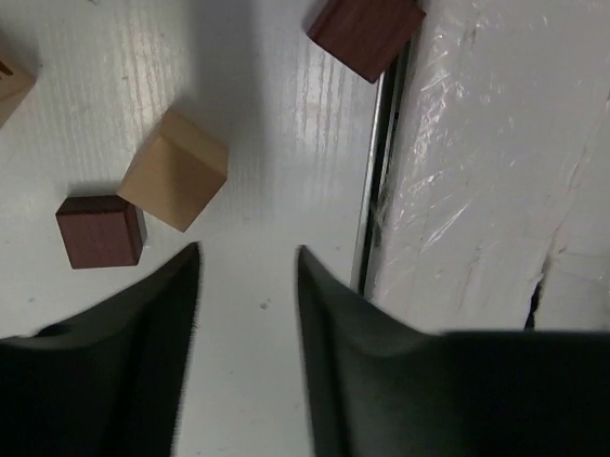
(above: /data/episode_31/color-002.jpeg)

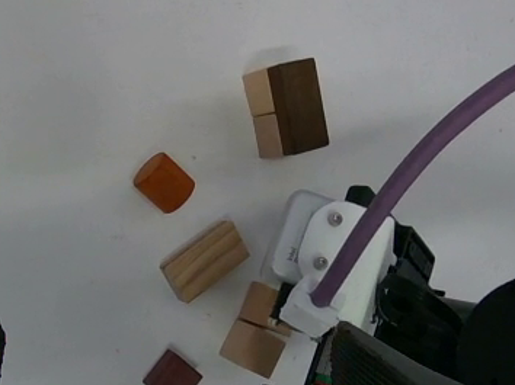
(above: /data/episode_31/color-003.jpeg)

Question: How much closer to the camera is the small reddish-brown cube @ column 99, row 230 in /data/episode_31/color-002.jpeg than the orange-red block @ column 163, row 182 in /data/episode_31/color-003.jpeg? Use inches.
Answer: 7.2

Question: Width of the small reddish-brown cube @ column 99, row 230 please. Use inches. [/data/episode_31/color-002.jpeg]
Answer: 1.4

